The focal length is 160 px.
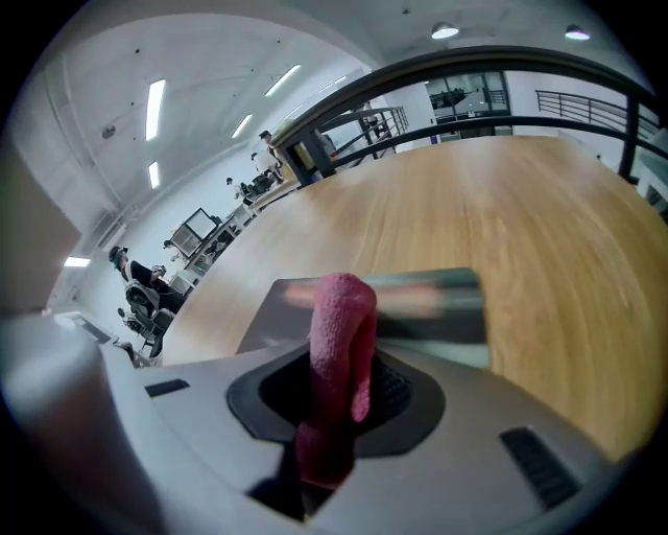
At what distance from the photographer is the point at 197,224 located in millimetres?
1950

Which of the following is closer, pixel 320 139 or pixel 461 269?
pixel 461 269

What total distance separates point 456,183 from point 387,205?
0.370 ft

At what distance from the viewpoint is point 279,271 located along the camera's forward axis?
24.9 centimetres

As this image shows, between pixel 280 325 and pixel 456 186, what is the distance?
300mm

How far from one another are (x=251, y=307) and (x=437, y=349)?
0.791 ft

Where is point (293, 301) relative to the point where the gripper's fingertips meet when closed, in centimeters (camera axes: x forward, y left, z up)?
(7.6, 4.7, 0.5)

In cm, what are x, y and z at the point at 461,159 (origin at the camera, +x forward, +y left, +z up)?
(22.8, -24.0, 20.0)

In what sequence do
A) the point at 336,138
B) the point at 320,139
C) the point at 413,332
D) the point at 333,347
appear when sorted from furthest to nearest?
1. the point at 336,138
2. the point at 320,139
3. the point at 413,332
4. the point at 333,347

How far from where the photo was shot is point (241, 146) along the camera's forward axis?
4479 mm

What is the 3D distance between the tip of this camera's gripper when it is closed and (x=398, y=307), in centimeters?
5.9

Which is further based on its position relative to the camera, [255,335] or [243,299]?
[243,299]

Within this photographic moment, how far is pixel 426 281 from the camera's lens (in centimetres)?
12.3

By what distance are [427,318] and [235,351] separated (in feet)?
0.746

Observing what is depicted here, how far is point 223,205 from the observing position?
4.396 meters

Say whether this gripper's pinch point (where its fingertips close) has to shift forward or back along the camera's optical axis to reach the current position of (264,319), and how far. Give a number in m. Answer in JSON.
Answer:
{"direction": "forward", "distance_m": 0.076}

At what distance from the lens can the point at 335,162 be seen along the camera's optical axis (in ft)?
2.028

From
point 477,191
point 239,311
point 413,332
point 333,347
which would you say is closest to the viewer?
point 333,347

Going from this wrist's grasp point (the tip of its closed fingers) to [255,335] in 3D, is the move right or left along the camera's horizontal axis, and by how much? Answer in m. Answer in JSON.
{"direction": "left", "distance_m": 0.097}

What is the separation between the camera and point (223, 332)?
0.207 metres

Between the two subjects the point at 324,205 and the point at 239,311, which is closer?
the point at 239,311

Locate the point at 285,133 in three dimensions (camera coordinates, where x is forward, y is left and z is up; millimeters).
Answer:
(542, 228, 547)

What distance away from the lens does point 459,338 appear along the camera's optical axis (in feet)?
0.273

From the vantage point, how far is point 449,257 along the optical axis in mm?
126

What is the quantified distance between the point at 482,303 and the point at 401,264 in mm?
78

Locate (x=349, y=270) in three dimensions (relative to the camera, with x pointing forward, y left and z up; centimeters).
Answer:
(17.7, -1.2, -1.0)

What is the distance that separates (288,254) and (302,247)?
0.030 meters
